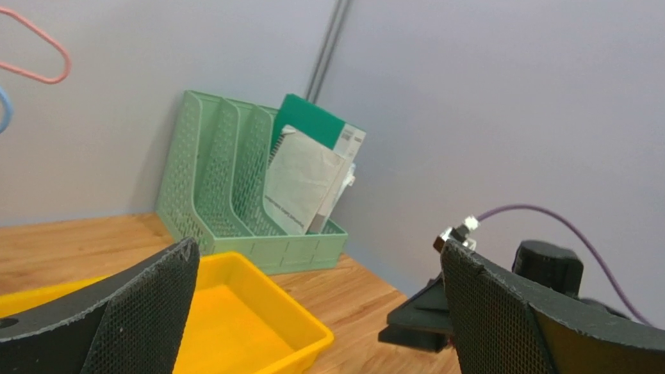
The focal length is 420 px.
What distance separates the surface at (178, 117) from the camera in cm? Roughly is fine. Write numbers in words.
Eighty-three centimetres
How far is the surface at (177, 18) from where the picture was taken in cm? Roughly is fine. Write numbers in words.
Seventy-five centimetres
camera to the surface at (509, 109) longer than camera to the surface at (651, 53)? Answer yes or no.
Yes
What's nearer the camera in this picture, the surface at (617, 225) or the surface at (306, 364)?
The surface at (306, 364)
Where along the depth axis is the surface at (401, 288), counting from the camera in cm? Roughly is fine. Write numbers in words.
Ninety-seven centimetres
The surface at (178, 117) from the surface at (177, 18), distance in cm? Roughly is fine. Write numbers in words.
Nineteen centimetres
